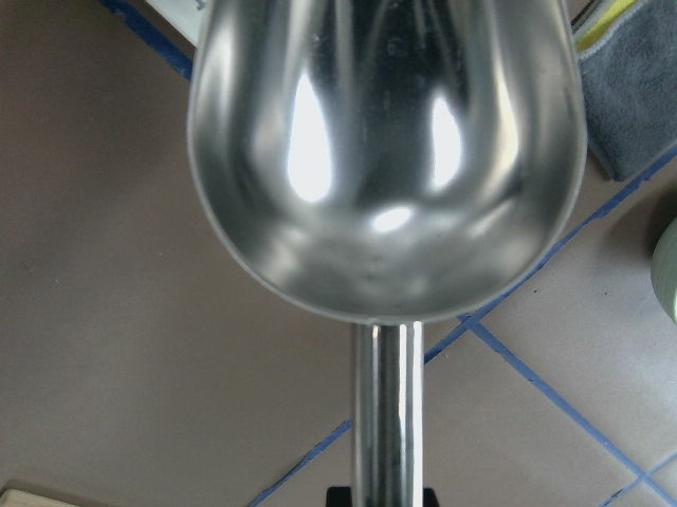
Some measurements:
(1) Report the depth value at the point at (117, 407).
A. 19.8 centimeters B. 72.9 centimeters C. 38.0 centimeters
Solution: C.
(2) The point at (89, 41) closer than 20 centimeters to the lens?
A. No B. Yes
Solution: A.
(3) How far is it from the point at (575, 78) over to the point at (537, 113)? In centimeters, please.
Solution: 1.7 centimeters
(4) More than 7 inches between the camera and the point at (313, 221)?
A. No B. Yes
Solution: A.
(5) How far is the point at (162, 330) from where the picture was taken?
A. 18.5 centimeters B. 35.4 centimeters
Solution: B.
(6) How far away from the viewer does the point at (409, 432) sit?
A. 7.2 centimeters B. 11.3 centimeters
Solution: B.
